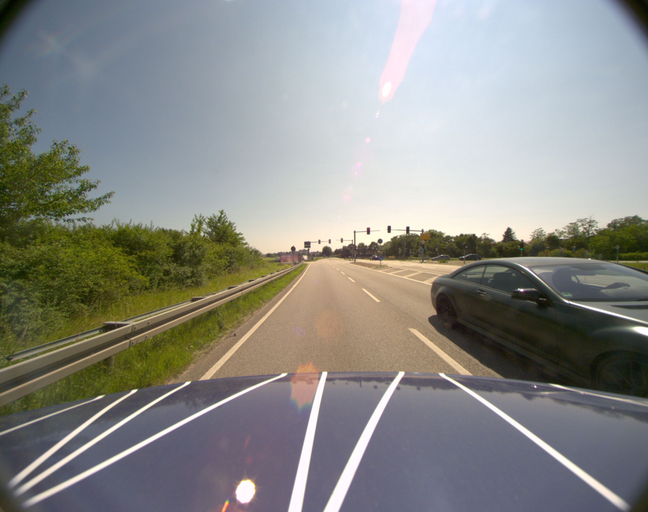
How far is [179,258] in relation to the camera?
11.9m

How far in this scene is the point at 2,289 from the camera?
4.44 metres

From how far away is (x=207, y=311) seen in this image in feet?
16.3

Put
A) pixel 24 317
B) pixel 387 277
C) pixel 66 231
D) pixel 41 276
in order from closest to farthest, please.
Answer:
1. pixel 24 317
2. pixel 41 276
3. pixel 66 231
4. pixel 387 277

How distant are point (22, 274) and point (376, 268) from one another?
2313cm

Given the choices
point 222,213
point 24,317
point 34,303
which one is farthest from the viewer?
point 222,213

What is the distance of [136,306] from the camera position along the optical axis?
289 inches

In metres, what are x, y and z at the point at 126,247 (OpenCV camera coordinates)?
(-8.94, -0.48, 10.24)

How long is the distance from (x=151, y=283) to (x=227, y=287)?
338 centimetres

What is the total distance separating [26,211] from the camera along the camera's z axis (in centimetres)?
607

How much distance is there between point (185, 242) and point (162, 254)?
197 centimetres

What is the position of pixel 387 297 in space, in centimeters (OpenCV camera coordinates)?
(237, 150, 873)

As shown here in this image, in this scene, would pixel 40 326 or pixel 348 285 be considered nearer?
pixel 40 326

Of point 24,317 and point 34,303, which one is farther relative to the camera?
point 34,303

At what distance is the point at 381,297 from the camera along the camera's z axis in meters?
8.83

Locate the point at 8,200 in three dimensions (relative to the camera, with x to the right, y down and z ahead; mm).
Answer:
(-8468, -1543, 6081)

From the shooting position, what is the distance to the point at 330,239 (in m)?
71.7

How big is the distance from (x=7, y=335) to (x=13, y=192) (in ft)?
14.9

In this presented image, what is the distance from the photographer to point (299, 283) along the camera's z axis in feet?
47.4

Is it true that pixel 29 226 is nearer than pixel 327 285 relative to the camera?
Yes

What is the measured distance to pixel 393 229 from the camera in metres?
44.3

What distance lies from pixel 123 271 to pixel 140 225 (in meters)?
4.32

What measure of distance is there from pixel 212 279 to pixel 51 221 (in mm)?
7845
